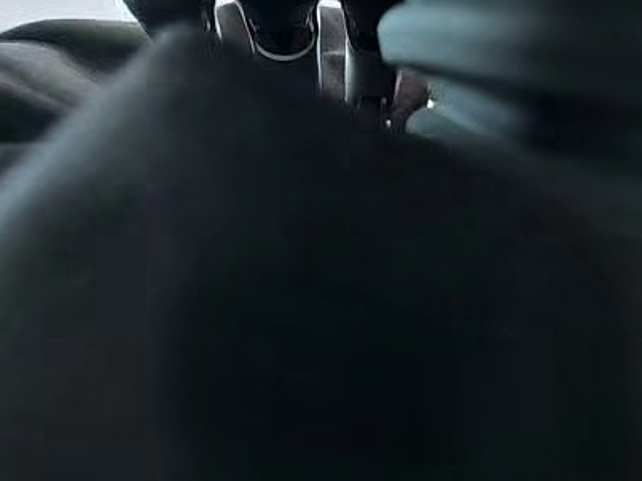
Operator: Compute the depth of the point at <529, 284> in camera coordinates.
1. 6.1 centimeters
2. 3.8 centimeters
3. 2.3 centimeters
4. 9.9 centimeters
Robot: 1.
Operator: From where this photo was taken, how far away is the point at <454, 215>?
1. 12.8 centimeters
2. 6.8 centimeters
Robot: 2.
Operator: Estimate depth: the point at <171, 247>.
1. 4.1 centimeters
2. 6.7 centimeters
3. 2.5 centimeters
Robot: 2.
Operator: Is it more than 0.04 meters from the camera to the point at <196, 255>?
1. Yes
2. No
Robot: 1.
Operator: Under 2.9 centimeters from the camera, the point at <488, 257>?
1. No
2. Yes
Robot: 1.
